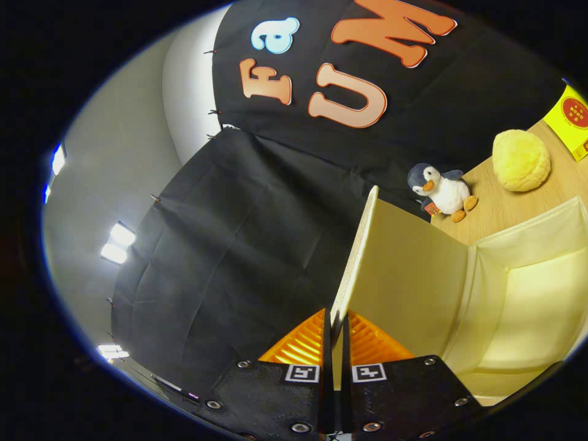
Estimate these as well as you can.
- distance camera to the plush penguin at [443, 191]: 46 cm
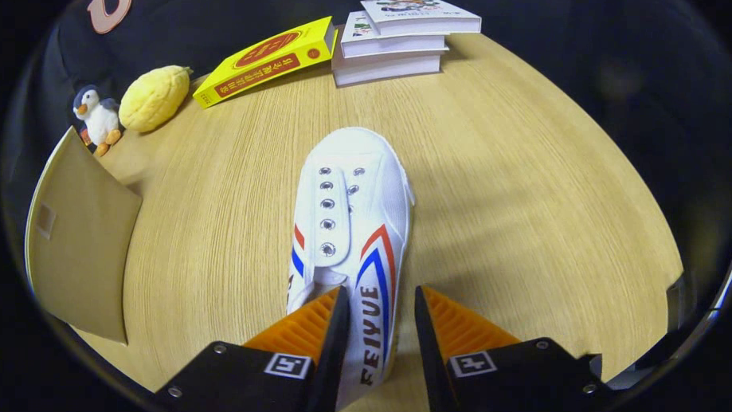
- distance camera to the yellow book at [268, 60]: 32 cm
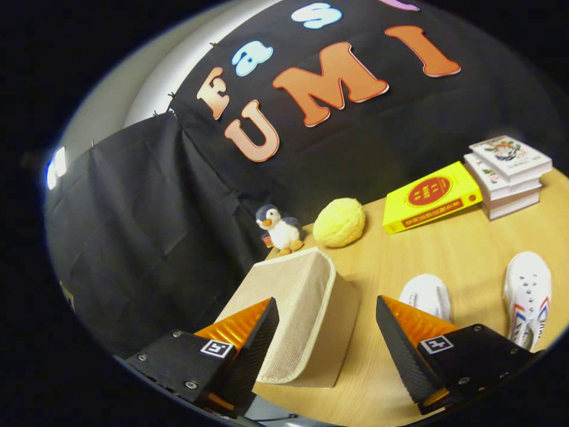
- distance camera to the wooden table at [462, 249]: 26 cm
